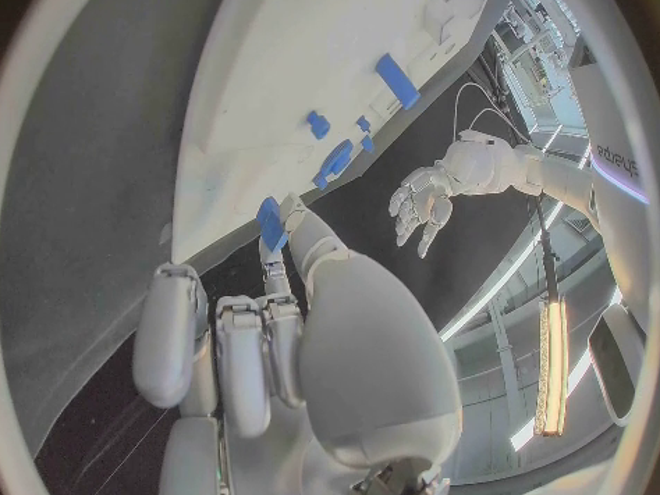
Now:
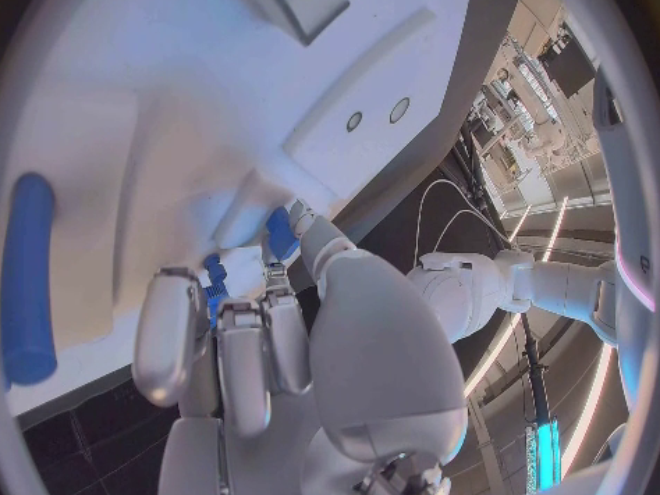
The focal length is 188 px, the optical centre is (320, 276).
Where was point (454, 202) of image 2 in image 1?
[482, 102]
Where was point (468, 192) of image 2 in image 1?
[493, 95]
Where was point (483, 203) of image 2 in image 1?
[506, 107]
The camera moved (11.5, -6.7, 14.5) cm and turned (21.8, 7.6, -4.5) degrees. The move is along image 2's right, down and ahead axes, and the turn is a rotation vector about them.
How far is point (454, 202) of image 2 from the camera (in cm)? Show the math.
In image 1: (482, 102)
Lens distortion: too large to triangulate
Estimated depth ≈ 57.8 cm
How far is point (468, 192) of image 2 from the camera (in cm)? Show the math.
In image 1: (493, 95)
Lens distortion: too large to triangulate
Estimated depth ≈ 52.4 cm
